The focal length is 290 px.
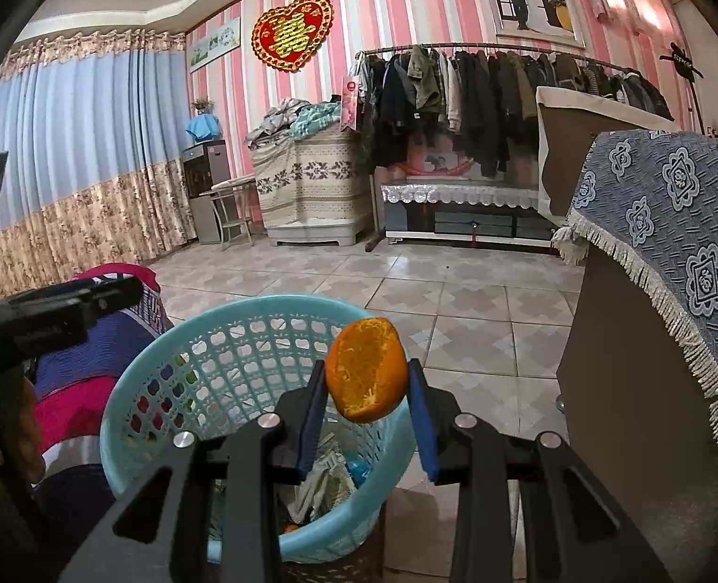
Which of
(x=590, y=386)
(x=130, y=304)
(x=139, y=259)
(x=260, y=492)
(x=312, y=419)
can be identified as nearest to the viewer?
(x=260, y=492)

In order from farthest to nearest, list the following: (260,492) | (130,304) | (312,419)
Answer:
1. (130,304)
2. (312,419)
3. (260,492)

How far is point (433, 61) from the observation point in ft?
4.055

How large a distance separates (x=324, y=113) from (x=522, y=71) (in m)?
1.243

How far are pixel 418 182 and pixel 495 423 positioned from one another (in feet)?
5.012

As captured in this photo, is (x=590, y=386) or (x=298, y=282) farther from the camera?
(x=298, y=282)

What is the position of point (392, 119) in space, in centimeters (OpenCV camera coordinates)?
(18.2, -96.9, 141.5)

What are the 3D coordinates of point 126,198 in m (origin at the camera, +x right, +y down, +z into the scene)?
(-2.175, -0.869, 1.949)

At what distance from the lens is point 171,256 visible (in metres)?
2.485

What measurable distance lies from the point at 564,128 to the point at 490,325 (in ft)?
3.497

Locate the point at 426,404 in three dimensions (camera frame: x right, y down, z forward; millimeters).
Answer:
(21, 35, 84)

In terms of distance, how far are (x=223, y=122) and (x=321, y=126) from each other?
1.493 metres

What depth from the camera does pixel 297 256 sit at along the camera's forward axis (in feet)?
6.251

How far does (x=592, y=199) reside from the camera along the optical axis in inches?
14.90

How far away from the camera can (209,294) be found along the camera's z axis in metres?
1.543

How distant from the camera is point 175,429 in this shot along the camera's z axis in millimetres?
221

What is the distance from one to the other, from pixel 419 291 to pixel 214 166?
2.299m

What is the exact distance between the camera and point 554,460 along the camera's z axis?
0.169ft

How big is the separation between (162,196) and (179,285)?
1.266 meters

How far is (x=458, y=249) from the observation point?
1.735 meters

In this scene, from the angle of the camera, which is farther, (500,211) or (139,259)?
(139,259)

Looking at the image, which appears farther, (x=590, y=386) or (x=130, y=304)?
(x=590, y=386)

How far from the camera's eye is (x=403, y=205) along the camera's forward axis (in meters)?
1.801
